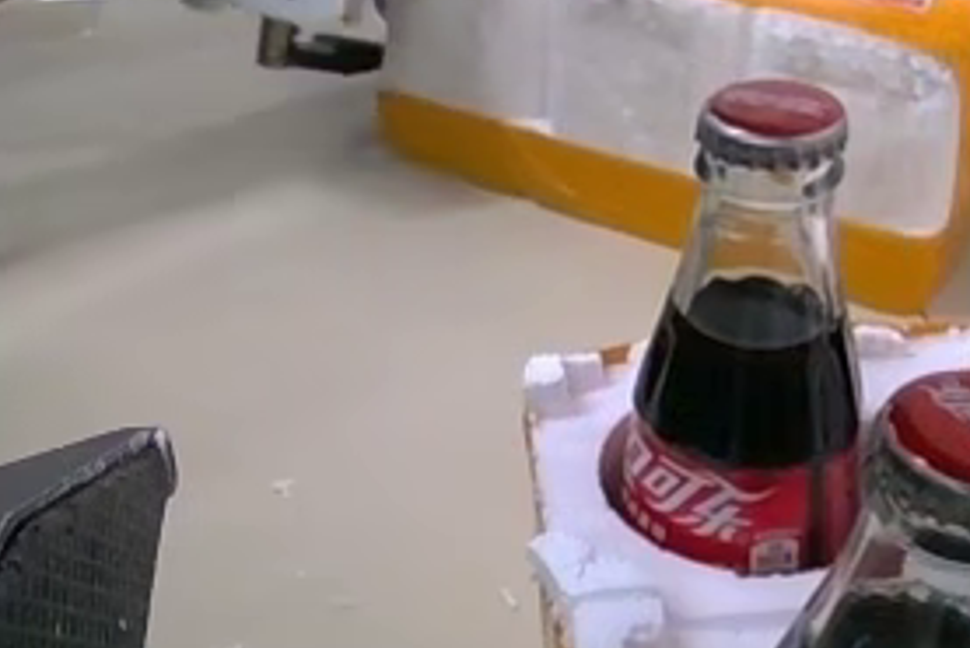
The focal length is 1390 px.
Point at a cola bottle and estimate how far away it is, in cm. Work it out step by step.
Position in the image: (730, 464)
Edge pixels: (730, 89), (730, 565)
Span in the image = 565 - 89 = 476 px
Real span ~ 9.5 cm
Depth = focal length * real span / span in the image = 1390 * 9.5 / 476 = 27.7 cm
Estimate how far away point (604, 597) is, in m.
0.269
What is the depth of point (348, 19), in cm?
55.7
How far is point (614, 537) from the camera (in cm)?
29.2
